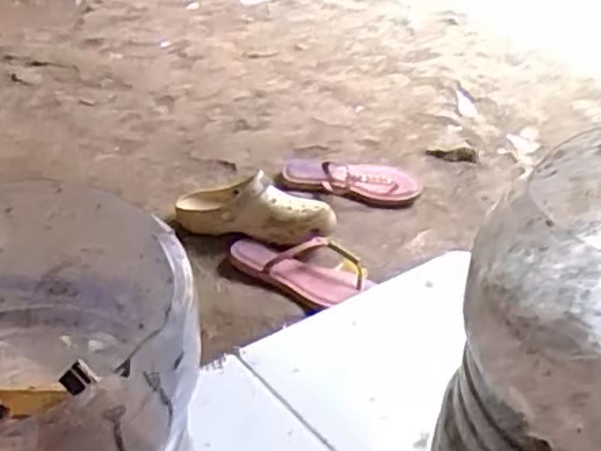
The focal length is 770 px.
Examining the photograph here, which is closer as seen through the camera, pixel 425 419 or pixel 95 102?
pixel 425 419

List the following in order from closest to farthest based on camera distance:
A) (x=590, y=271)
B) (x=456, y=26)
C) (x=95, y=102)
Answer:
(x=590, y=271), (x=95, y=102), (x=456, y=26)

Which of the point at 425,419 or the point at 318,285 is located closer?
the point at 425,419

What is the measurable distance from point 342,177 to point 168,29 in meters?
0.787

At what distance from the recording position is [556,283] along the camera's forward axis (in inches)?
18.37

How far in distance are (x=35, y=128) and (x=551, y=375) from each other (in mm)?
1171

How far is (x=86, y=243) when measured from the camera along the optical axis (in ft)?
1.878

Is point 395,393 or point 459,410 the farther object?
point 395,393

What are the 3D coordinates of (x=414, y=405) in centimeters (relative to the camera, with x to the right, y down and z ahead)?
(11.5, 18.3, 79.3)

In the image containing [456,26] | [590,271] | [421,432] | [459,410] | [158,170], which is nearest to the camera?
[590,271]

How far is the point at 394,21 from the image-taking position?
1.844 meters

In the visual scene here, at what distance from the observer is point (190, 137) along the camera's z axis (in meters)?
1.373

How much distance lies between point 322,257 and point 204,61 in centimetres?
82.6

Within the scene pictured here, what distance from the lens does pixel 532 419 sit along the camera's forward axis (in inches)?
19.45

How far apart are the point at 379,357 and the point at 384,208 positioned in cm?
44.0

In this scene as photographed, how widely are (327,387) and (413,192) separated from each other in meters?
0.510

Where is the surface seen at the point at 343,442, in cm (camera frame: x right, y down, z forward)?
(4.2, 20.9, 75.0)

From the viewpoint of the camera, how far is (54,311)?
0.599m

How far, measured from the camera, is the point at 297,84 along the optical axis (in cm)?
162.0

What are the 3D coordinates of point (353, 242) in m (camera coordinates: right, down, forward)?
(0.078, 0.025, 1.152)

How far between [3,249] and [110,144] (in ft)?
2.789

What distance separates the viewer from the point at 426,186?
51.60 inches

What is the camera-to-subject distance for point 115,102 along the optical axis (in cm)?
153.4
